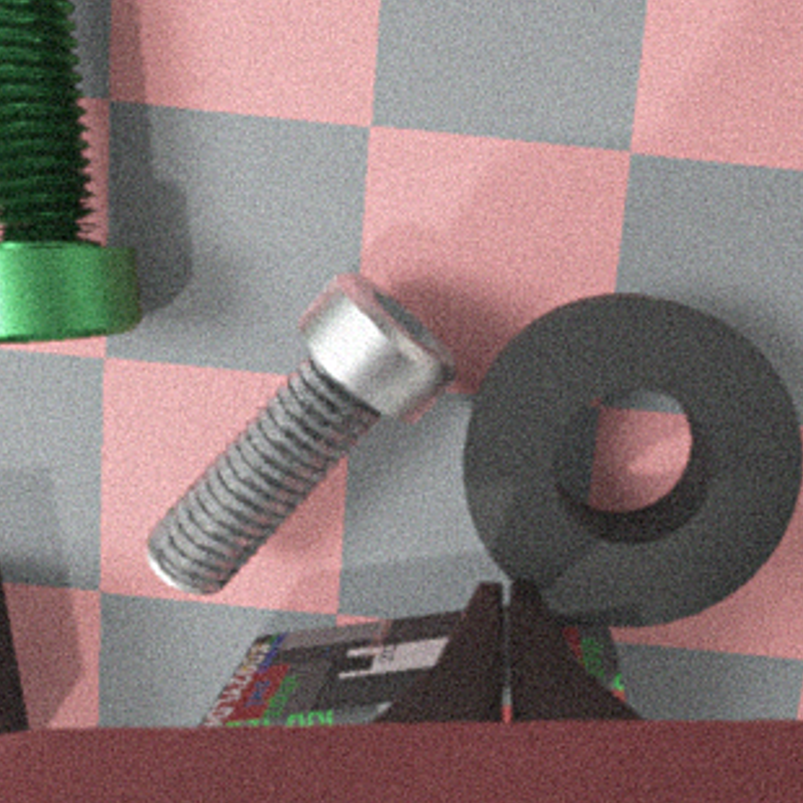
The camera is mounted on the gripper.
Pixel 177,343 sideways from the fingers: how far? Left by 7.3 centimeters.
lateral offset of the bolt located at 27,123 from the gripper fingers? Left by 8.6 centimeters.
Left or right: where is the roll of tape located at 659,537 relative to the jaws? Right.
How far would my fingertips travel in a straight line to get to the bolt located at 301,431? 5.2 centimeters.
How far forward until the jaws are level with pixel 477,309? 1.7 centimeters.
